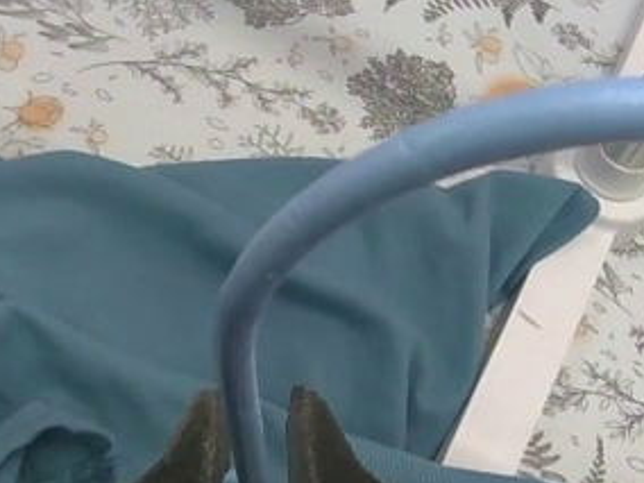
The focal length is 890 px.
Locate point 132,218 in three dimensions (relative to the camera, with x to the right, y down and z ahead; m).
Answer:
(-0.078, -0.009, 0.365)

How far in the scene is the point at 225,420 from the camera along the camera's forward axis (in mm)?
124

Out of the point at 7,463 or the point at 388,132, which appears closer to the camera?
the point at 7,463

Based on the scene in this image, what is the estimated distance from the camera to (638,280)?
0.434 metres

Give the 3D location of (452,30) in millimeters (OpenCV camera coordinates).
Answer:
(68, -111, 484)

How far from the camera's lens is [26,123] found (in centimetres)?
41.3

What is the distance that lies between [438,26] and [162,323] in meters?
0.229

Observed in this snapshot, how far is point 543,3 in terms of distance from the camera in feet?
1.652

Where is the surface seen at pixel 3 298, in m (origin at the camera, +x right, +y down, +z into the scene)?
(-0.122, 0.022, 0.334)

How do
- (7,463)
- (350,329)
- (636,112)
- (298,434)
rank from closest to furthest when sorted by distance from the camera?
1. (636,112)
2. (298,434)
3. (7,463)
4. (350,329)

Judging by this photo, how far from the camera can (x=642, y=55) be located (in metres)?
0.473

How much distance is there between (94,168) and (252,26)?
139 millimetres

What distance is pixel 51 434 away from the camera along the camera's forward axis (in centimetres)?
32.5

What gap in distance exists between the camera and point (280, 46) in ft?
1.504

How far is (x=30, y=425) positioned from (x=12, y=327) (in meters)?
0.038

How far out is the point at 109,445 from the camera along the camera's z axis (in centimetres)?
32.6

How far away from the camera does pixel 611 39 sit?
0.501 m

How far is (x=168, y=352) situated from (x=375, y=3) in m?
0.230

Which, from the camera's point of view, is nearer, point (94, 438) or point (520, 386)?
point (94, 438)

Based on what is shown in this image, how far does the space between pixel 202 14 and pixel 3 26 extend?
0.325 feet

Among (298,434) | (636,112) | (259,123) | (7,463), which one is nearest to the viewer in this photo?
(636,112)

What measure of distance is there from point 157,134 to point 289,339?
12.4 cm

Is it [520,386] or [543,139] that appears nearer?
[543,139]
